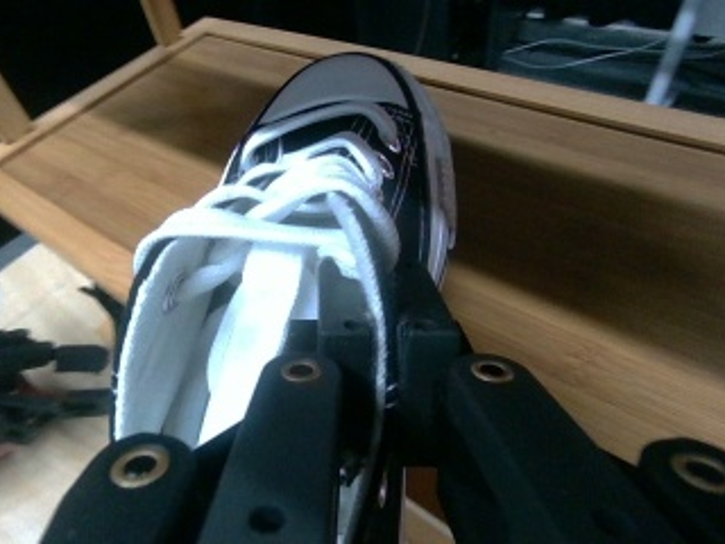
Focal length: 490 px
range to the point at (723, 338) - 17.5 cm
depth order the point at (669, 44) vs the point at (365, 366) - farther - The point at (669, 44)
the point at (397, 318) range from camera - 8.8 cm
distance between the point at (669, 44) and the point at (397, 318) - 155.7 cm
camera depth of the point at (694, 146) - 23.7 cm
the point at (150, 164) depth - 27.4 cm
